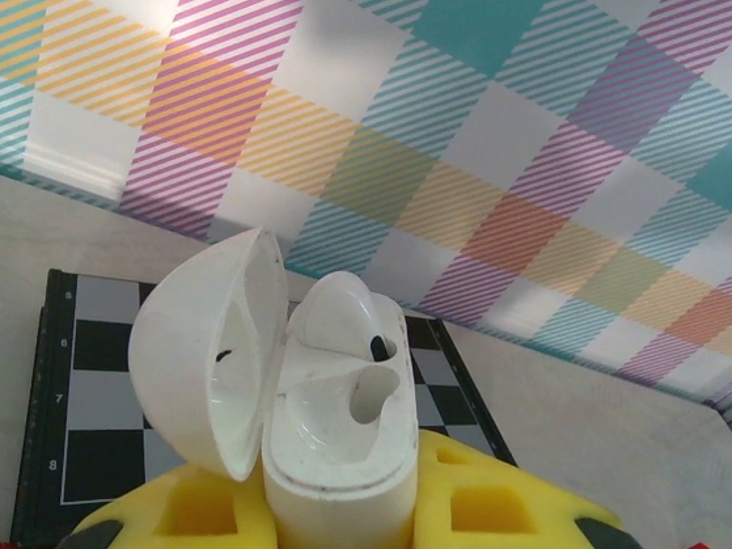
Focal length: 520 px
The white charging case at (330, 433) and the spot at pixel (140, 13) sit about 429 mm from each other.
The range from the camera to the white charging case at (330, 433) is 66 mm.
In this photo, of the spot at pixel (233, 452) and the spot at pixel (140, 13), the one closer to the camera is the spot at pixel (233, 452).
